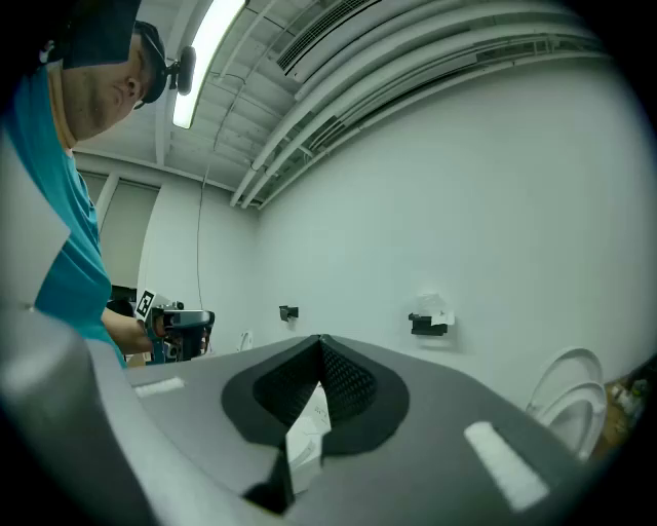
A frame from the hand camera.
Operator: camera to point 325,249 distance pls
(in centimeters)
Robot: Around 120.4 centimeters
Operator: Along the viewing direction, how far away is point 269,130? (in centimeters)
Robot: Around 139.3 centimeters
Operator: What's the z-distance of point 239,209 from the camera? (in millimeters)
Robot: Around 2217 millimeters
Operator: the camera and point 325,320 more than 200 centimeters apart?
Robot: No
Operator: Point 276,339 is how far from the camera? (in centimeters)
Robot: Around 153.9 centimeters
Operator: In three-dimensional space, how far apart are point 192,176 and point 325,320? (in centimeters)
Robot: Around 258.7 centimeters
